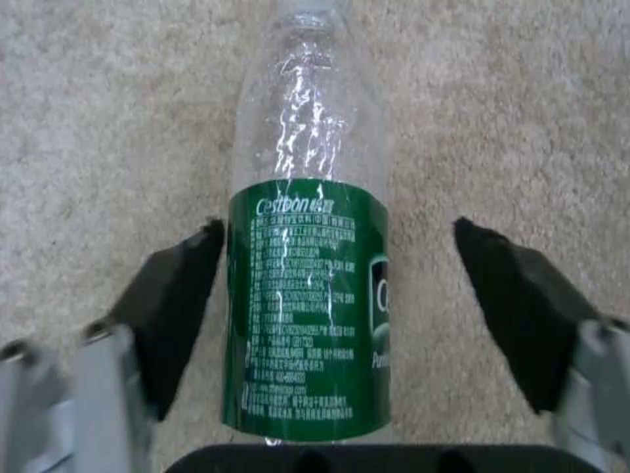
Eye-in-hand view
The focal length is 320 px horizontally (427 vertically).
Relative to the camera, the point at (12, 173) sits at a depth of 0.15 m.
Relative to the camera, the point at (207, 181) sits at a depth of 0.16 m.
Relative to the camera, the point at (363, 210) sits at a depth of 0.11 m.
Relative to the camera, the point at (10, 326) sits at a depth of 0.14 m.
